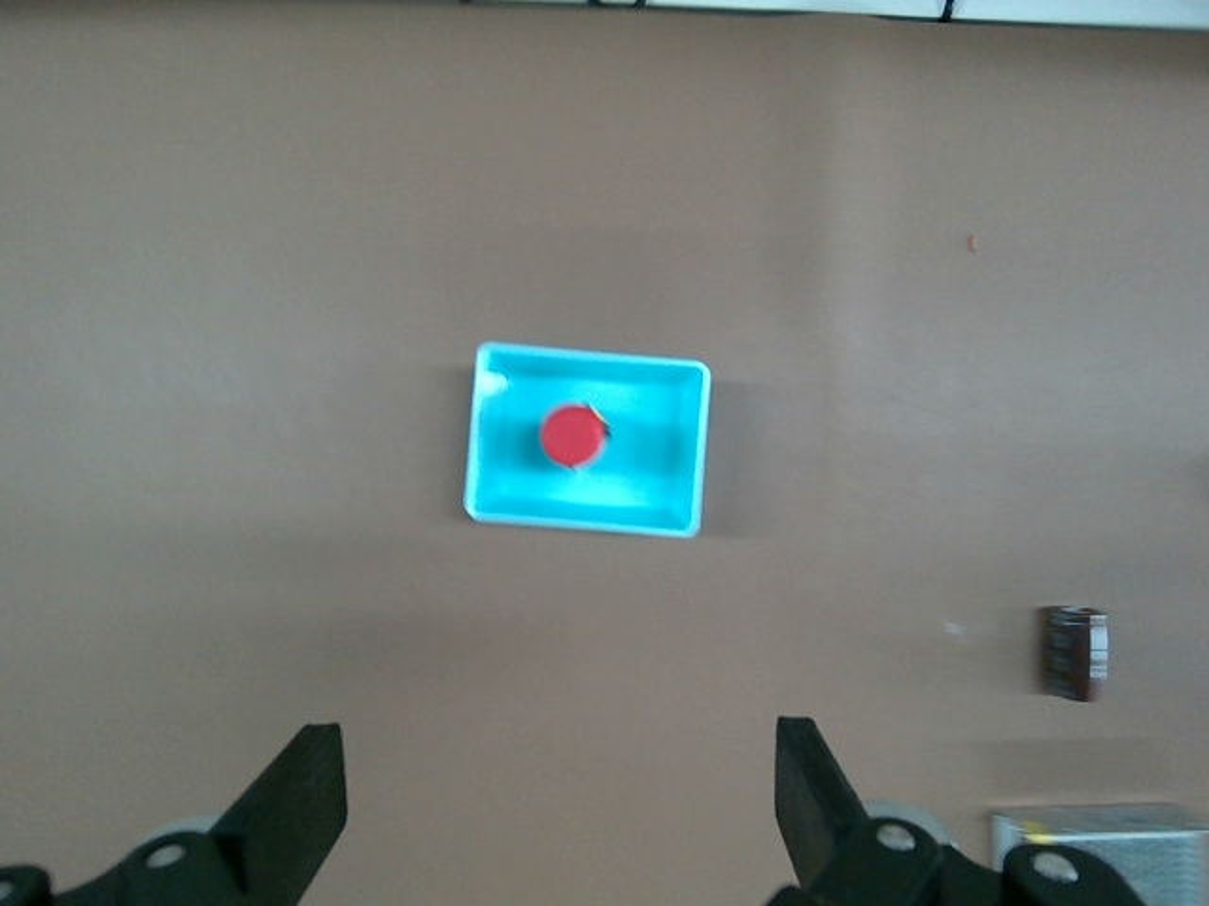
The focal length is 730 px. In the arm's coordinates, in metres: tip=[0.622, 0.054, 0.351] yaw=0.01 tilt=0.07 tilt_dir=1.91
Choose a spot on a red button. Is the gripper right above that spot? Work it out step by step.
Red button: at (573, 429)
Where the gripper would land: (609, 538)
Offset right in the picture ≈ -0.018 m
Offset up in the picture ≈ 0.076 m
Picture right, in the arm's axes = (cos(yaw), sin(yaw)) = (cos(0.01), sin(0.01)) = (1.000, 0.010)
Picture up, in the arm's axes = (-sin(yaw), cos(yaw)) = (-0.010, 1.000)
Move = offset right · picture right + offset up · picture up = -0.018 · (1.000, 0.010) + 0.076 · (-0.010, 1.000) = (-0.019, 0.076) m
Target = tip + move = (0.622, 0.054) + (-0.019, 0.076) = (0.603, 0.130) m
Length of the move = √((-0.019)² + 0.076²) = 0.078 m
Lined up (within 0.02 m)? 0.078 ≥ 0.02, so no
